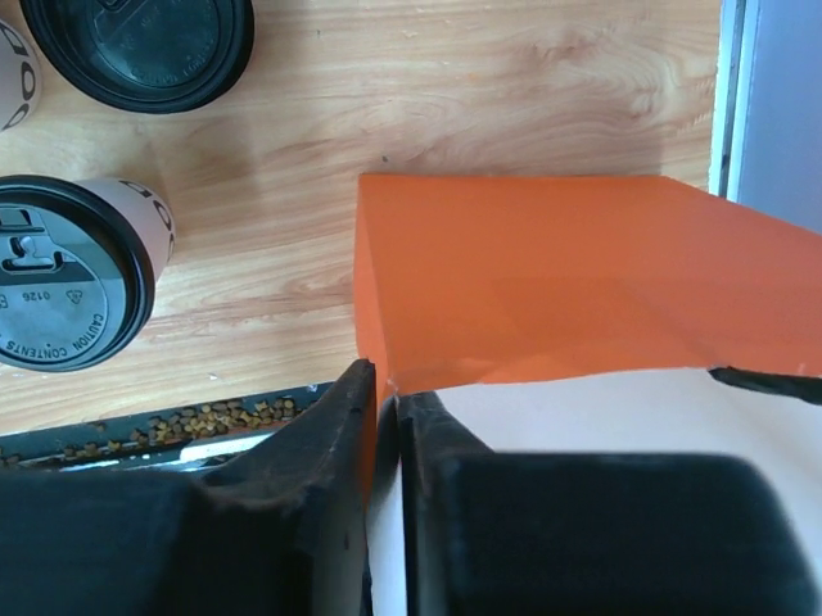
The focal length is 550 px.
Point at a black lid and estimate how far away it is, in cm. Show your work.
Location: (40, 281)
Endpoints: (17, 366), (64, 180)
Size in pixels = √((64 − 17)² + (366 − 180)²) = 192 px
Real size ≈ 8.6 cm
Depth = focal length × real size ÷ size in pixels = 550 × 8.6 ÷ 192 = 24.6 cm
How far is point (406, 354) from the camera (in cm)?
13.7
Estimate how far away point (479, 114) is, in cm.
35.0
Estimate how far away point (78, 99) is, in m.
0.316
